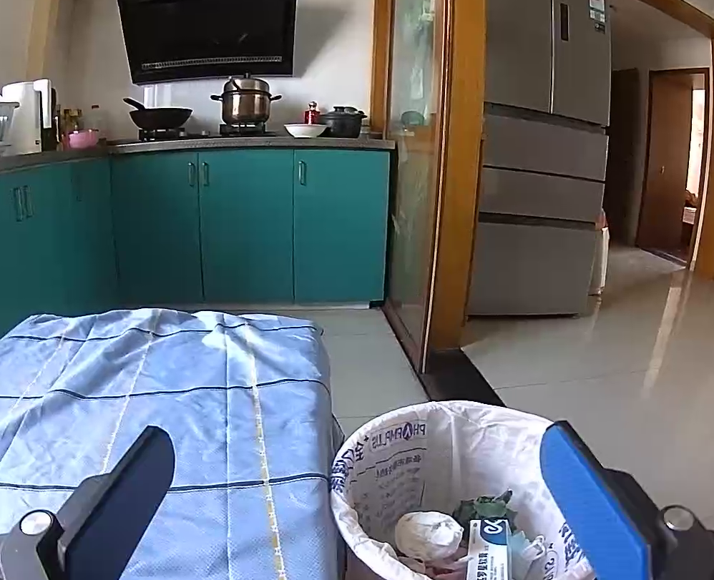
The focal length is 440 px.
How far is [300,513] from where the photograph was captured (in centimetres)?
32.1

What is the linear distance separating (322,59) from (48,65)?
1498 millimetres

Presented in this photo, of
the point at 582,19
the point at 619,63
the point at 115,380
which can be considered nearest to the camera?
the point at 115,380

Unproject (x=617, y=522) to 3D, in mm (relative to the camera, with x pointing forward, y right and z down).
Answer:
(69, 53, 47)

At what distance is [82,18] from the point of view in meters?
1.87

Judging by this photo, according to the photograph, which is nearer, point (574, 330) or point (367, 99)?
point (574, 330)

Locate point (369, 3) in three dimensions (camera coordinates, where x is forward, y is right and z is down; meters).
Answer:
(2.114, 0.066, -1.619)

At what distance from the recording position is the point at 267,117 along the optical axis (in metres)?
2.01

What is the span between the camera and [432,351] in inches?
66.22

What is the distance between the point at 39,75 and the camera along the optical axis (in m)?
1.57

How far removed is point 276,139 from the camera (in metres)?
1.80

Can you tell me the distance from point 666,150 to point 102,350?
5.34 metres

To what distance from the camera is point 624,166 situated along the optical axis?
417.7cm

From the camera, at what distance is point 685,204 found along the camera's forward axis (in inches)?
161.53

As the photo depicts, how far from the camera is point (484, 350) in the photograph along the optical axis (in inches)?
69.51

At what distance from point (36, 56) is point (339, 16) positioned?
1644 mm

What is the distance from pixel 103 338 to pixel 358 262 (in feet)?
4.95

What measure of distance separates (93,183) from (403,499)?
1718 millimetres

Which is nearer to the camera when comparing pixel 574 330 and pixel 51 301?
pixel 51 301

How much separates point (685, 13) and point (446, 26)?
10.689 ft

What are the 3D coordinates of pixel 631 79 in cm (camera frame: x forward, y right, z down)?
(383.4, 306.3, -239.3)

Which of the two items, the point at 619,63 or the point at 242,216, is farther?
the point at 619,63

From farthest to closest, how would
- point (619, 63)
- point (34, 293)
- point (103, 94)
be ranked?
point (619, 63)
point (103, 94)
point (34, 293)
